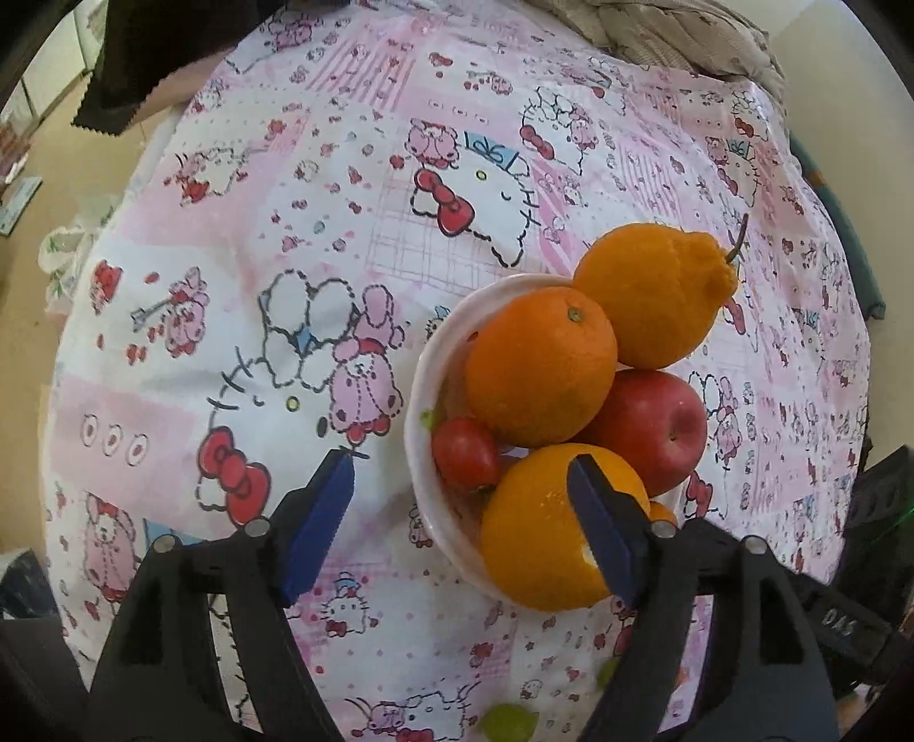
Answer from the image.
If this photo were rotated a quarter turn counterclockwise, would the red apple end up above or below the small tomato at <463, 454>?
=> Above.
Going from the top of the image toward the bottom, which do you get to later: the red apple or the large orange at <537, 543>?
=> The large orange.
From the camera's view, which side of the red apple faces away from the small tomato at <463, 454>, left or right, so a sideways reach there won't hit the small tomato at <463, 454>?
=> Right.
